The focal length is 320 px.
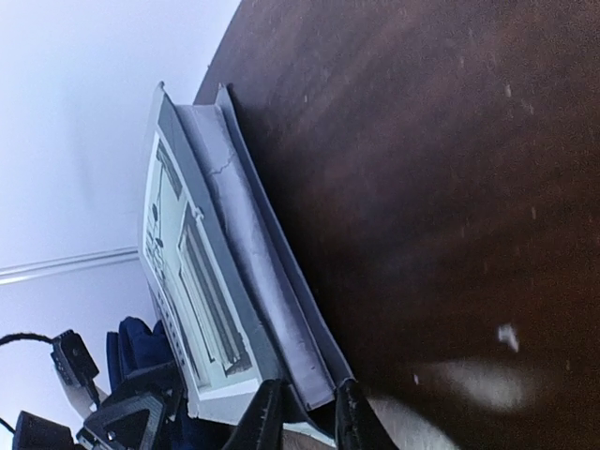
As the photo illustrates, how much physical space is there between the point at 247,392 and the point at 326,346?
0.153ft

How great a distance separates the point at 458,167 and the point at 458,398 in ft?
0.19

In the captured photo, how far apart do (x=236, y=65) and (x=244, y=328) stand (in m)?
0.13

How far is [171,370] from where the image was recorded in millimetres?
267

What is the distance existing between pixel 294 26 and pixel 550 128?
0.314ft

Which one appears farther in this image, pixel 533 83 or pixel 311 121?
pixel 311 121

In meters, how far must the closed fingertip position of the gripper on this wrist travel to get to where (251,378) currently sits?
0.03

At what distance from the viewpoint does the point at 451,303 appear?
69 millimetres

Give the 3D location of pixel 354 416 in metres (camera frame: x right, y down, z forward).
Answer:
(0.012, 0.048, 0.068)

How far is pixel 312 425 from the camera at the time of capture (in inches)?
3.22

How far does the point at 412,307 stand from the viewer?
3.13 inches

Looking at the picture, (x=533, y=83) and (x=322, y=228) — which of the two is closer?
(x=533, y=83)

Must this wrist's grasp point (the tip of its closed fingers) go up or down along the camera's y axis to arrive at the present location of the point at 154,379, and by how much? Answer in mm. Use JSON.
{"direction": "down", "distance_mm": 100}

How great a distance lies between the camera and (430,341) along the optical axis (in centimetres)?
7.5

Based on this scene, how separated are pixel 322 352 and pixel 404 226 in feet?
0.17

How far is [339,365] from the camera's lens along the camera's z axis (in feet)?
0.33

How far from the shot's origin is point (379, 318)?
91 mm

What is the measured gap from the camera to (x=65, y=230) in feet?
1.67

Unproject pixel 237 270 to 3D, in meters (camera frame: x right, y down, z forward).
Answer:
(-0.023, 0.016, 0.109)

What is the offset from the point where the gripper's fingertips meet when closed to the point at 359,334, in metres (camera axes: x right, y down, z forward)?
(0.016, -0.018, 0.006)

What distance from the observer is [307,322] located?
107mm

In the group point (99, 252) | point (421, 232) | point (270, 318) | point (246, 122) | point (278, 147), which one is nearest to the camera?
point (421, 232)

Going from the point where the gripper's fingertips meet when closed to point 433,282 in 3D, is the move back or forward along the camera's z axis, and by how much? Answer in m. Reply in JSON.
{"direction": "back", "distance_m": 0.019}

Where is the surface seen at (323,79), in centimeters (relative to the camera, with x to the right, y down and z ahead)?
(0.6, -4.7, 9.6)

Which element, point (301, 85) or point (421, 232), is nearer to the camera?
point (421, 232)

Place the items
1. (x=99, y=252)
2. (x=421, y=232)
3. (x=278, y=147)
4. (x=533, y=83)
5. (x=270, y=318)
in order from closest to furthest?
(x=533, y=83)
(x=421, y=232)
(x=270, y=318)
(x=278, y=147)
(x=99, y=252)
